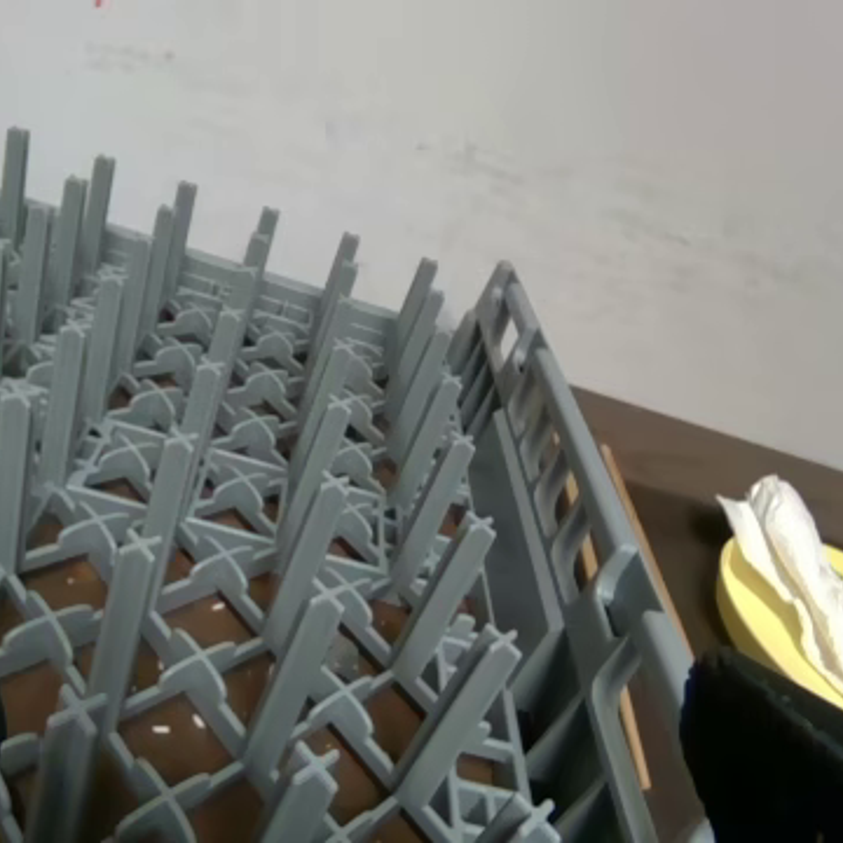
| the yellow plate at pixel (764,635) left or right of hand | Right. |
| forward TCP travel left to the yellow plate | 24.7 centimetres. |
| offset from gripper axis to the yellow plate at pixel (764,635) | Right 23.5 centimetres, then down 21.2 centimetres. |
